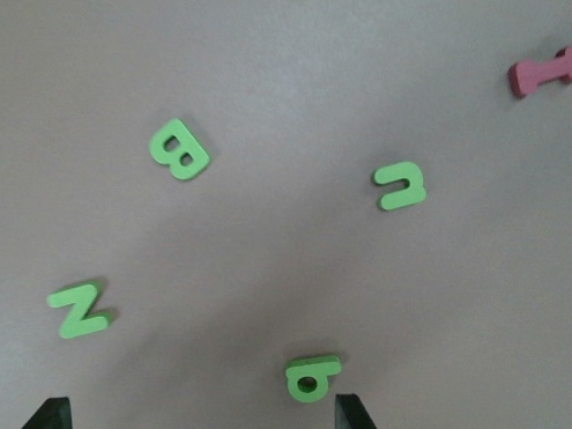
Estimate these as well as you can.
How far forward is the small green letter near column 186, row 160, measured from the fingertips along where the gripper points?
~0.100 m
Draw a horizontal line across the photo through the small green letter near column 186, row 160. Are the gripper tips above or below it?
below
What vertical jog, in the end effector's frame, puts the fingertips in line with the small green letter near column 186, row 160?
up: 0.094 m
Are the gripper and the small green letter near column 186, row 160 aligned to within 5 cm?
no
